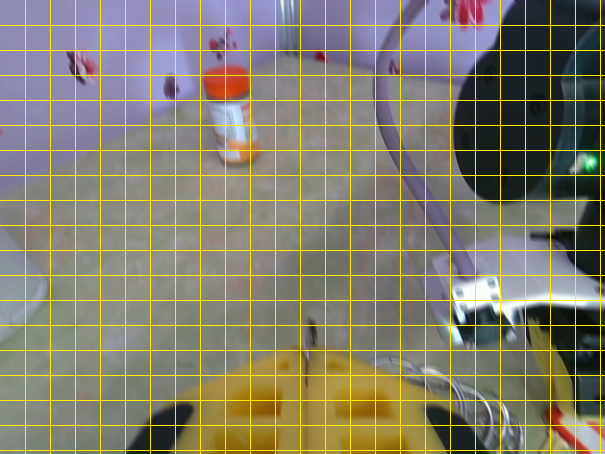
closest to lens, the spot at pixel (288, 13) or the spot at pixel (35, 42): the spot at pixel (35, 42)
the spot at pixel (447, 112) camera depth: 55.8 cm
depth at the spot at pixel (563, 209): 38.1 cm
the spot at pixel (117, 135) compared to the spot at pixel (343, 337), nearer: the spot at pixel (343, 337)
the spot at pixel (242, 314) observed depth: 30.6 cm
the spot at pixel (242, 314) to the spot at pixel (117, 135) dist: 39.8 cm
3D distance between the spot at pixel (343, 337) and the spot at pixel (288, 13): 72.9 cm
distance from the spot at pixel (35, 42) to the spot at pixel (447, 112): 56.3 cm
